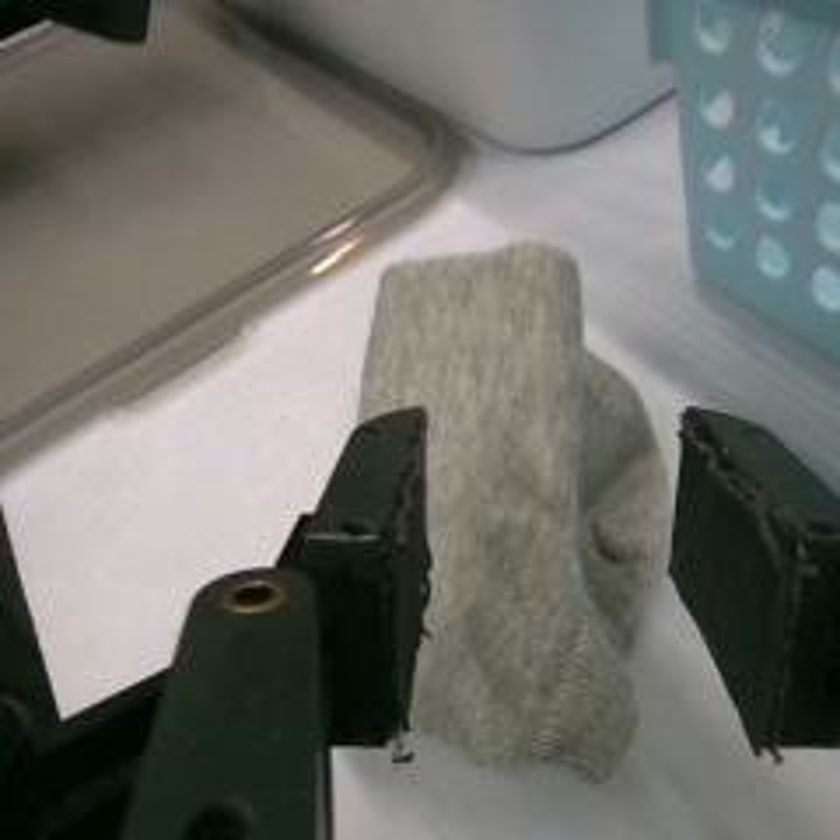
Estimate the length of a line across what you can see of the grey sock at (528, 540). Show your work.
Actual size ≈ 8.2 cm
Opposite edges: (479, 253), (568, 767)
Size in the image = √((568 − 479)² + (767 − 253)²) = 522 px
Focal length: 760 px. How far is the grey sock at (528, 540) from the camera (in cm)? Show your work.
Distance from the camera = focal length × actual size ÷ size in the image = 760 × 8.2 ÷ 522 = 11.9 cm
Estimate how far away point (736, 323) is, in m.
0.180
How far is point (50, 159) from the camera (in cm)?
32.3
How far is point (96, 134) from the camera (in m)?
0.328
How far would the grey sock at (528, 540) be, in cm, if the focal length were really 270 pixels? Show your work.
Distance from the camera = focal length × actual size ÷ size in the image = 270 × 8.2 ÷ 522 = 4.2 cm
